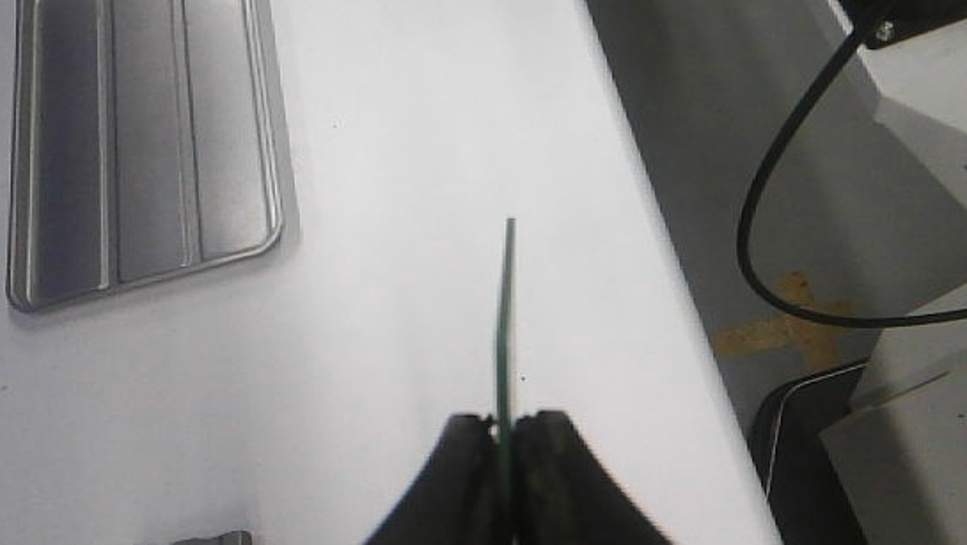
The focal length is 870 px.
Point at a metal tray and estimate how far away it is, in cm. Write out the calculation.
Location: (144, 169)
Edges: (14, 128), (266, 103)
Size in the image = √((266 − 14)² + (128 − 103)²) = 253 px
True size ≈ 14.3 cm
Depth = focal length × true size ÷ size in the image = 870 × 14.3 ÷ 253 = 49.2 cm
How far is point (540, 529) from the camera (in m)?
0.090
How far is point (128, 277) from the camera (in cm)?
44.3
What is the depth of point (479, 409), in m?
0.391
